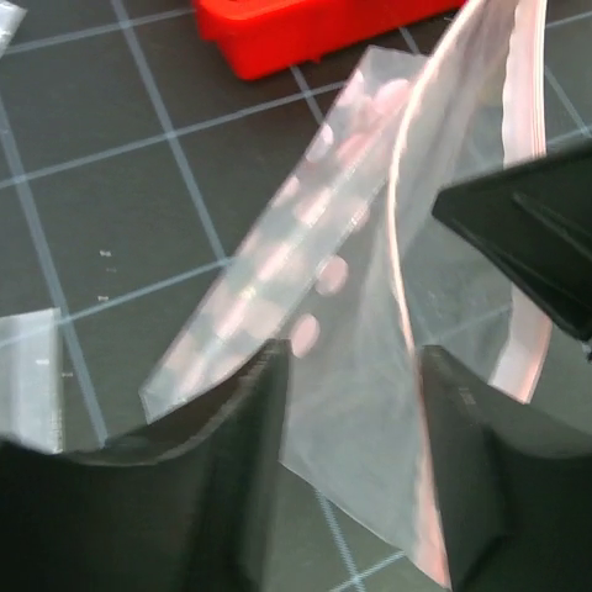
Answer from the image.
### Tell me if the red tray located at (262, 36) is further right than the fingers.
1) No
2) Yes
1)

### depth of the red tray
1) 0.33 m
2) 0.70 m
1)

